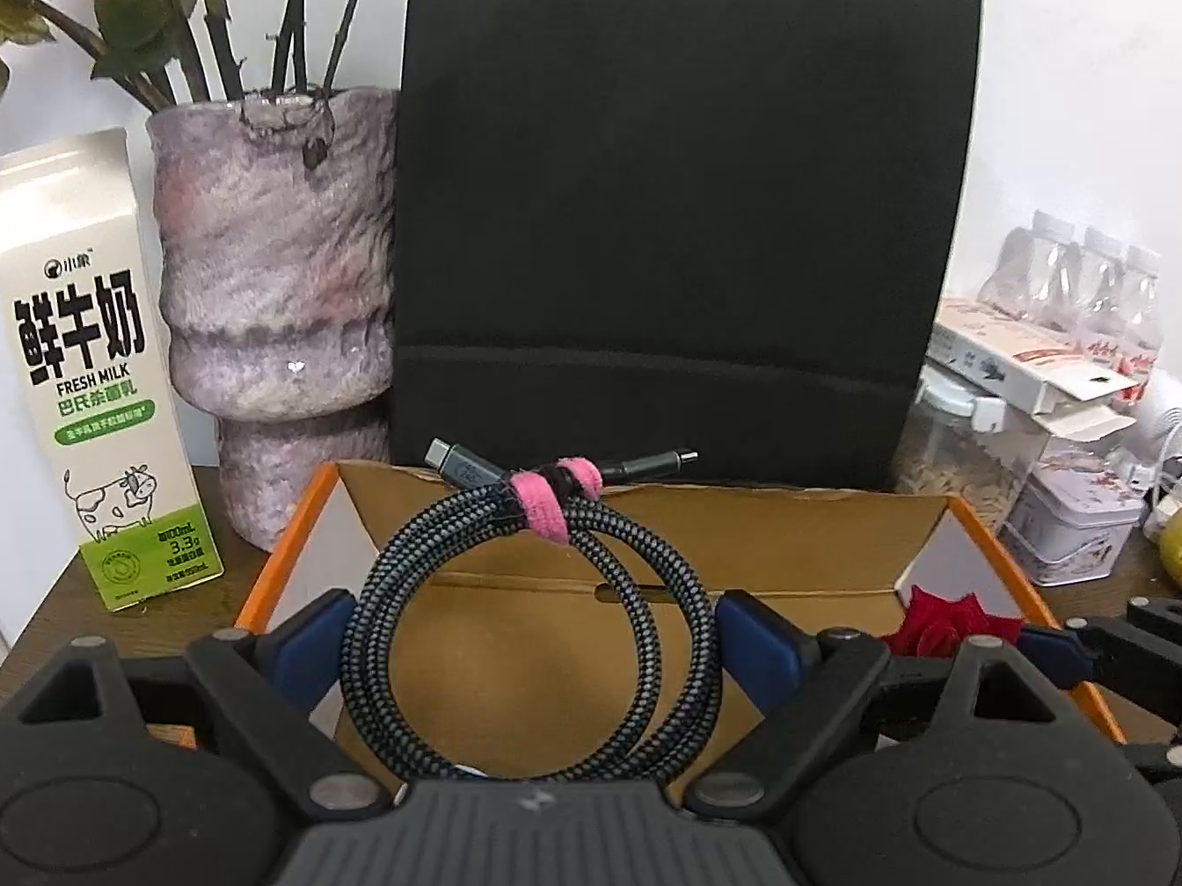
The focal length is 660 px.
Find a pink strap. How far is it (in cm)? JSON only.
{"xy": [544, 518], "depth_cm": 16.1}
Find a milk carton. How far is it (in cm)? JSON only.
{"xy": [66, 251], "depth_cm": 21.3}
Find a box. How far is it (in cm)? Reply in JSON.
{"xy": [510, 652], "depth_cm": 29.8}
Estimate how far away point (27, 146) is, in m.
0.325
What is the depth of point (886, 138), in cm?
23.2
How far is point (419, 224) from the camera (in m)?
0.263
